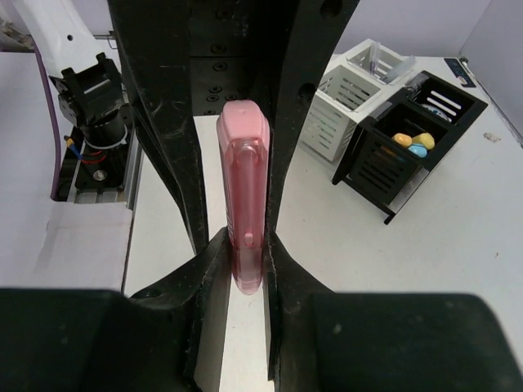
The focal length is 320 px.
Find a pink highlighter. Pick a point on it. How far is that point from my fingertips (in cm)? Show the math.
Where the fingertips would meet: at (248, 236), depth ~ 14.9 cm
Pink highlighter: at (242, 126), depth ~ 8.3 cm
Ahead = object depth - fingertip depth = 8.3 - 14.9 = -6.6 cm
Right of the fingertips ~ 0.1 cm
Down from the fingertips ~ -3.6 cm
Total distance = sqrt(ahead**2 + right**2 + down**2) = sqrt((-6.6)**2 + 0.1**2 + (-3.6)**2) = 7.5 cm
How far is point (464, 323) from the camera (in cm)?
3.2
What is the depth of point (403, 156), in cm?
39.4
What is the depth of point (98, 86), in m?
0.41
